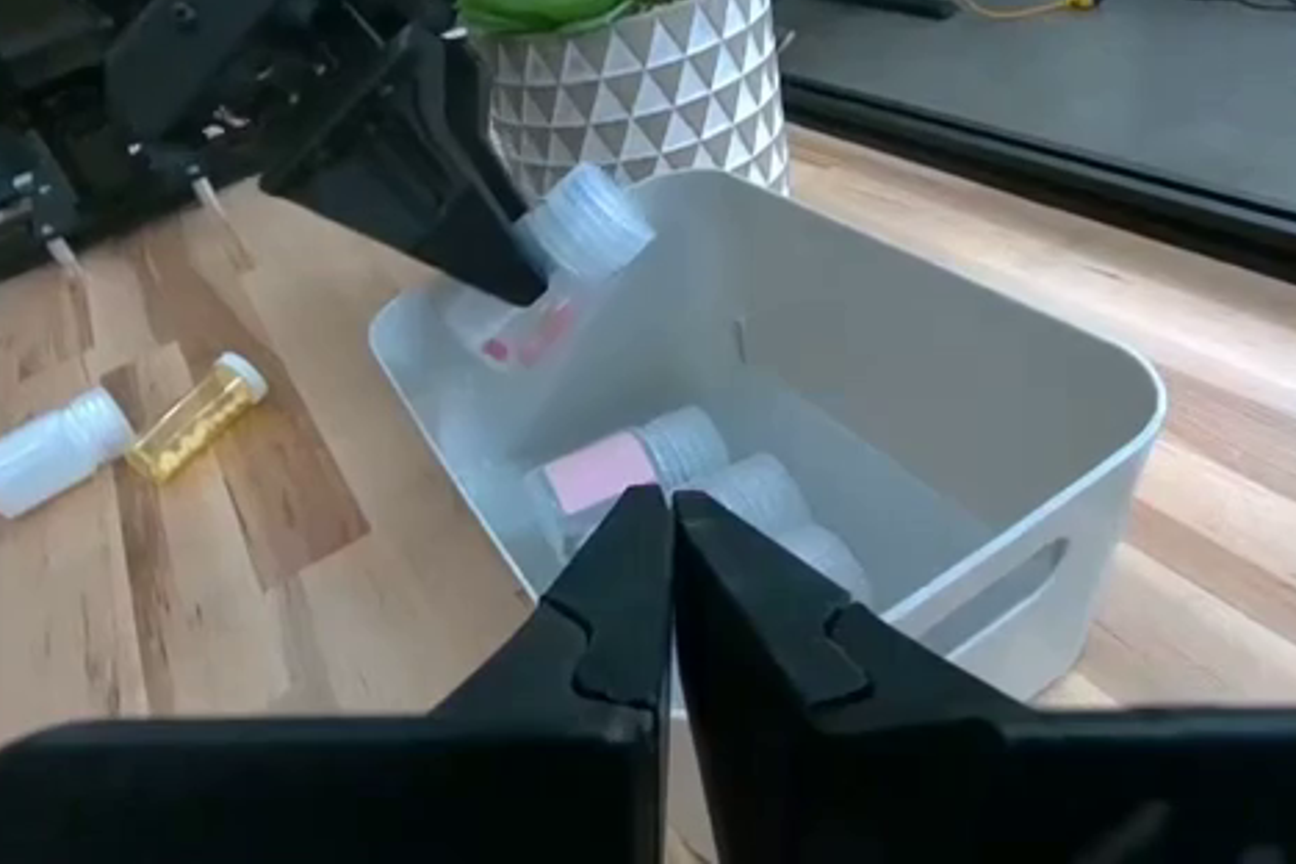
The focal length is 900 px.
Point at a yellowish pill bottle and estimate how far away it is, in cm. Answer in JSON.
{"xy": [231, 389], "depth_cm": 41.0}
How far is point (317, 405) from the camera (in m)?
0.408
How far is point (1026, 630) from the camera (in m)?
0.192
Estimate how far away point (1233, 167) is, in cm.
210.3
